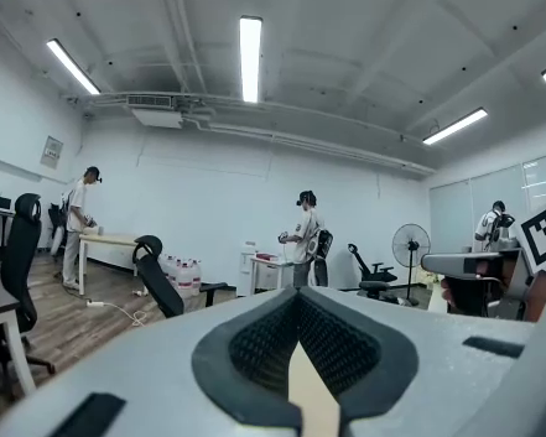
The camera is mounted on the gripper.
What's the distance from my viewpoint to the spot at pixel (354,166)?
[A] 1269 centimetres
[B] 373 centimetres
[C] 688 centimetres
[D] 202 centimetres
[B] 373 centimetres
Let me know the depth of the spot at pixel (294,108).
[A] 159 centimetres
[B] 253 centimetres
[B] 253 centimetres
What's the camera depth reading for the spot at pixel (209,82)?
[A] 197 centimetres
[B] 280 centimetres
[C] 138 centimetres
[B] 280 centimetres
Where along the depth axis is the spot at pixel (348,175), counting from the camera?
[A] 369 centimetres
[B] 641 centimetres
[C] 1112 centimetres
[A] 369 centimetres
